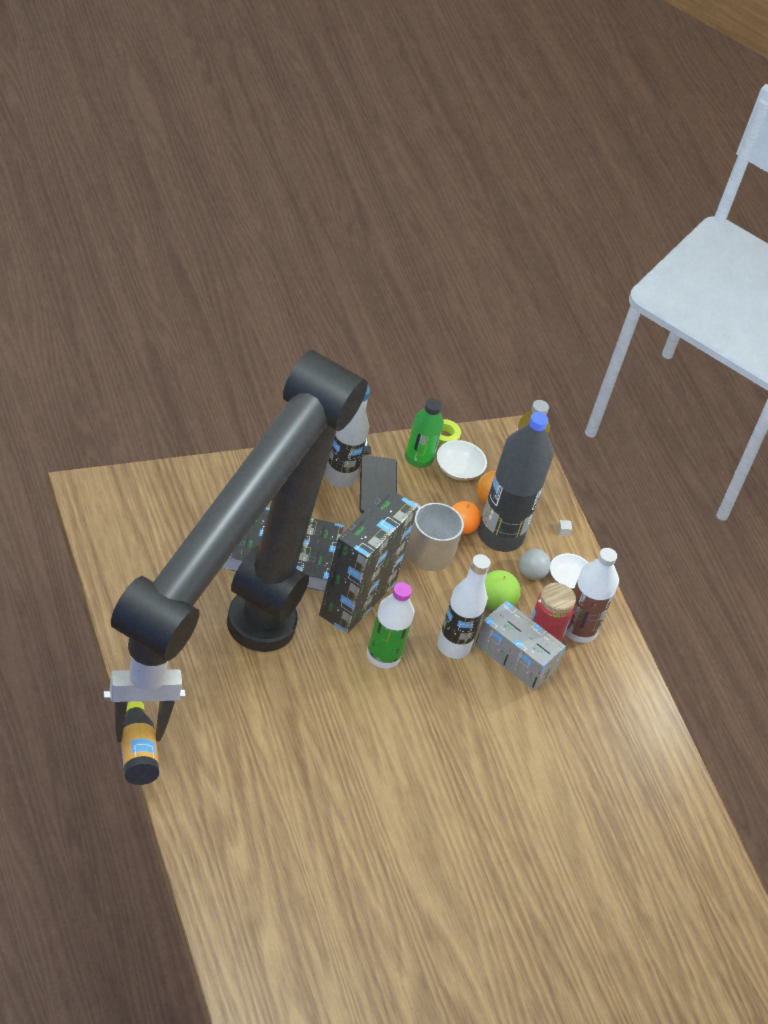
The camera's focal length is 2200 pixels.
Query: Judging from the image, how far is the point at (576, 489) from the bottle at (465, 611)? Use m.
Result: about 1.54 metres
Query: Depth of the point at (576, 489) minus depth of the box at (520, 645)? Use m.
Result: about 1.44 metres
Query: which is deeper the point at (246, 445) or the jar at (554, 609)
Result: the point at (246, 445)
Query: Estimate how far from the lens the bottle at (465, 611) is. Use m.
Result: about 3.73 metres
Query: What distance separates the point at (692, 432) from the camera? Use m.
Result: about 5.42 metres
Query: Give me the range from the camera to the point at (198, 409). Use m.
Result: about 5.17 metres
